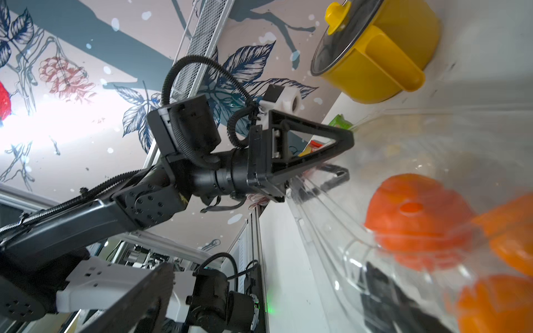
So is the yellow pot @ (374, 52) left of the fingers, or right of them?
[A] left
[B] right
B
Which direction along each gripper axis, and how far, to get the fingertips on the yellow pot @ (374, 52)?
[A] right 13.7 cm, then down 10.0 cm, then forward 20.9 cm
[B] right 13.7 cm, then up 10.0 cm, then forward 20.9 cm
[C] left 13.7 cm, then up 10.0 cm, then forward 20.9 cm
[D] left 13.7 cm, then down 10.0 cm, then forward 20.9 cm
B
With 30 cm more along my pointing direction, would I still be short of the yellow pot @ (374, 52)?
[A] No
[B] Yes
A
